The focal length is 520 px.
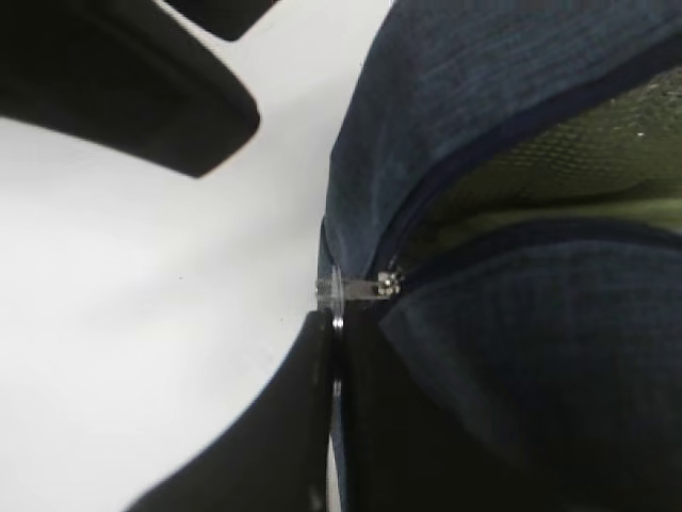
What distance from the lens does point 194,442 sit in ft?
0.817

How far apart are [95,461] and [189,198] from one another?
145mm

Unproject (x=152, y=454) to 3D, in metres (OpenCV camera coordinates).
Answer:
(-0.089, 0.102, 0.246)

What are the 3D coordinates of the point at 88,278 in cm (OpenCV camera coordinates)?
(-13.7, 2.3, 28.4)

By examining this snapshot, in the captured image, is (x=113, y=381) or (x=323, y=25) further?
(x=323, y=25)

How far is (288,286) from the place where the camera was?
28.9 cm

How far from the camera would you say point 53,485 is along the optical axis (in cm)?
23.7

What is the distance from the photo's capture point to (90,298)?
0.916ft

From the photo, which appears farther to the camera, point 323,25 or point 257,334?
point 323,25

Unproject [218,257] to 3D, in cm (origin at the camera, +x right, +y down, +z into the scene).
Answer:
(-7.0, 1.2, 29.5)

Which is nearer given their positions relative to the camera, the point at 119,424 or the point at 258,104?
the point at 119,424

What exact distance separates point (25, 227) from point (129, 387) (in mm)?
114

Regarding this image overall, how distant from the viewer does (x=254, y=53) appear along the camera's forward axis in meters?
0.374

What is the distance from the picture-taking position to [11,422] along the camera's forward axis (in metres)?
0.249

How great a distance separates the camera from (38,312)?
27.4 cm

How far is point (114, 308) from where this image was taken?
0.910 ft

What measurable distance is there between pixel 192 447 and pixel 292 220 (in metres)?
0.131

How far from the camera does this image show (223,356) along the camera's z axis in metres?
0.269

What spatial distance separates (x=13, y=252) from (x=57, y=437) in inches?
4.17

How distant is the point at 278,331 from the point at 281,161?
0.110m

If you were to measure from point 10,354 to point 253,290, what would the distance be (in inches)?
4.83
